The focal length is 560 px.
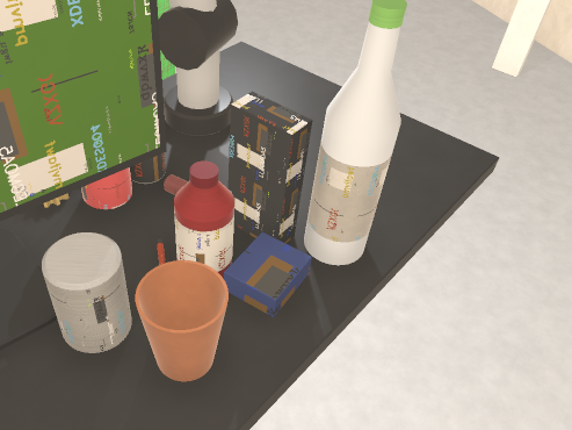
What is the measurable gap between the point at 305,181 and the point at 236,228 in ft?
0.453

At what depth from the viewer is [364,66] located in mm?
542

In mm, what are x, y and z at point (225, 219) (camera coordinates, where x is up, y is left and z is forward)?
(-5, 65, 593)

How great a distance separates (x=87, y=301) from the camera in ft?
1.642

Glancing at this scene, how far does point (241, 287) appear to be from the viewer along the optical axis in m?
0.618

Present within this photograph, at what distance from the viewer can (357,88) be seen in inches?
21.73

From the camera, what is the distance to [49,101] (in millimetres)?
526

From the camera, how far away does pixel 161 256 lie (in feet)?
2.160

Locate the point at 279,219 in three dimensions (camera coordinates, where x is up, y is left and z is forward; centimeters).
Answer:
(-0.5, 0.9, 65.8)

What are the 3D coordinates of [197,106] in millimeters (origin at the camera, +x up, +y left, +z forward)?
(162, 133, 844)

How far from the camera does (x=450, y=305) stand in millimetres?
1885

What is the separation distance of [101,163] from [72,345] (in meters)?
0.201

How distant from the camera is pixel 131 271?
646 millimetres

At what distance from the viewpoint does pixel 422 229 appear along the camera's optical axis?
0.750m
